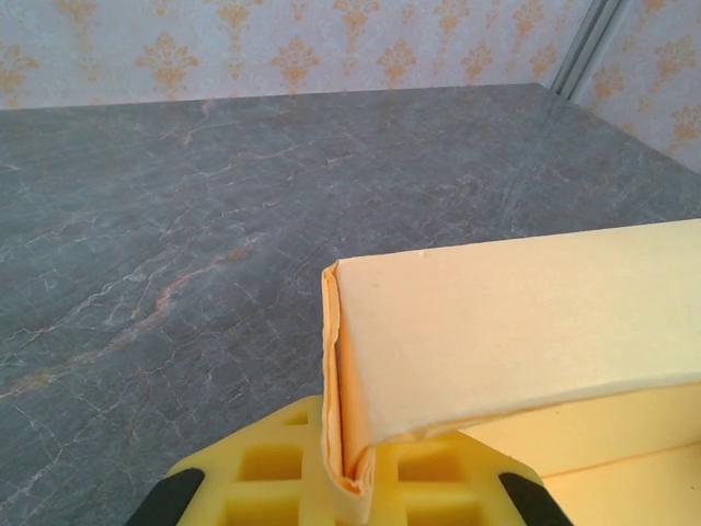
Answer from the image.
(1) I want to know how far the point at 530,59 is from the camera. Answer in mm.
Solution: 674 mm.
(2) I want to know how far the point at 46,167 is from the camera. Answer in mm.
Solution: 344 mm.
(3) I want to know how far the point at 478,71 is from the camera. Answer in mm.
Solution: 642 mm.
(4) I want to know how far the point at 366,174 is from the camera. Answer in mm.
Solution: 414 mm.
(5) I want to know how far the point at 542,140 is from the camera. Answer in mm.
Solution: 544 mm.
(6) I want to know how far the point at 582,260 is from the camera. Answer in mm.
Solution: 80 mm.
